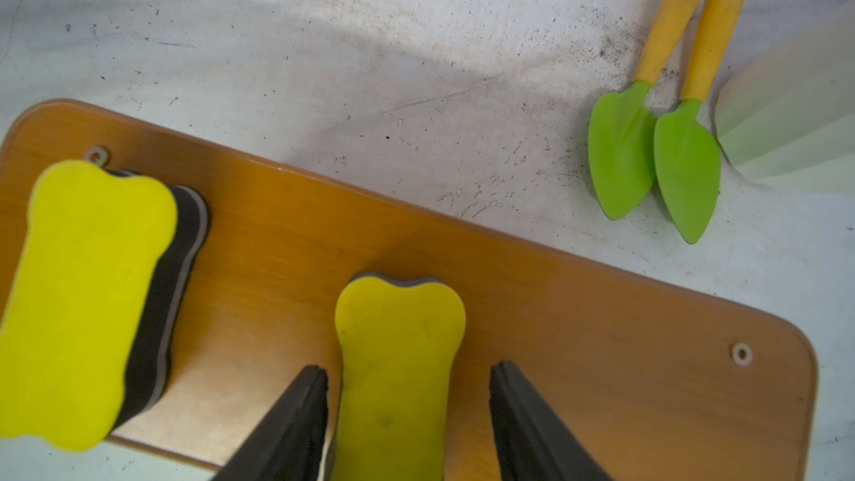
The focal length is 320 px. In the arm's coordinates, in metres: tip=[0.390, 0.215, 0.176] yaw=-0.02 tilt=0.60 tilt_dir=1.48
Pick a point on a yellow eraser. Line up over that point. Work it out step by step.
Yellow eraser: pixel (398, 324)
Spot straight below the gripper: (409, 381)
Error right in the picture ≈ -0.003 m
Error up in the picture ≈ 0.016 m
Picture right, in the arm's axes = (cos(yaw), sin(yaw)) = (cos(-0.02), sin(-0.02)) = (1.000, -0.020)
Picture up, in the arm's axes = (-sin(yaw), cos(yaw)) = (0.020, 1.000)
Move = error right × picture right + error up × picture up = -0.003 × (1.000, -0.020) + 0.016 × (0.020, 1.000) = (-0.003, 0.016) m
Goal = tip + move = (0.390, 0.215) + (-0.003, 0.016) = (0.387, 0.231) m
Distance to move = √((-0.003)² + 0.016²) = 0.016 m
Lined up before the move (within 0.02 m)? 0.016 < 0.02, so yes
